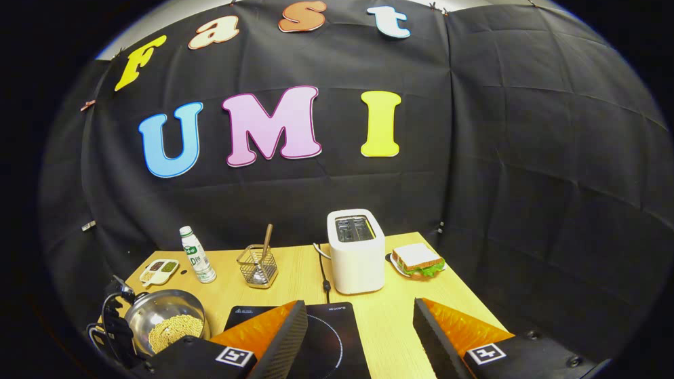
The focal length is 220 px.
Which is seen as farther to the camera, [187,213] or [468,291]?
[187,213]

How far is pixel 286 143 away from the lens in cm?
80.7

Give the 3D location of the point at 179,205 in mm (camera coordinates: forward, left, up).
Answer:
(793, 722, -62)

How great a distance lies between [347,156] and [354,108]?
0.23 metres

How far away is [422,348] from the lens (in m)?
0.28

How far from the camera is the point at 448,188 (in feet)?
3.21

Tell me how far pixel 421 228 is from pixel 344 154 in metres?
0.56

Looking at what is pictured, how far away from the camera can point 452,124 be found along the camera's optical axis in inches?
35.71

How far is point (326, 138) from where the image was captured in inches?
32.62

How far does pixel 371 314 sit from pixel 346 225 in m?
0.27

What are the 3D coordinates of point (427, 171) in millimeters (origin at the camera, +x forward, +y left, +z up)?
(936, -414, 99)

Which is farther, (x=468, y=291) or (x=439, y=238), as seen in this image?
(x=439, y=238)

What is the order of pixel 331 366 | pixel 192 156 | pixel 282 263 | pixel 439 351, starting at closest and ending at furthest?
pixel 439 351, pixel 331 366, pixel 282 263, pixel 192 156

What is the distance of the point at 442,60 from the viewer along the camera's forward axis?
81.6 cm

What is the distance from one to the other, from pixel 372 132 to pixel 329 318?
75.9 cm

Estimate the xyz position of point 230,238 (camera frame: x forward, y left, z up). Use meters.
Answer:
(0.865, 0.484, -0.238)

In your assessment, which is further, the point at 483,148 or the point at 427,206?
the point at 427,206

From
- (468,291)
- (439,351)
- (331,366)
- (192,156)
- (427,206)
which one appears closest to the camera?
(439,351)

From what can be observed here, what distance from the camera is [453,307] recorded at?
0.37 meters

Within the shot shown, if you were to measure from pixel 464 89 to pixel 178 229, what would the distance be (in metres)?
1.52

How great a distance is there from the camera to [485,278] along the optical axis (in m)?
0.75

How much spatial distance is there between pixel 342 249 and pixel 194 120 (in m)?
0.82

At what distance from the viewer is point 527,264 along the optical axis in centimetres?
54.9
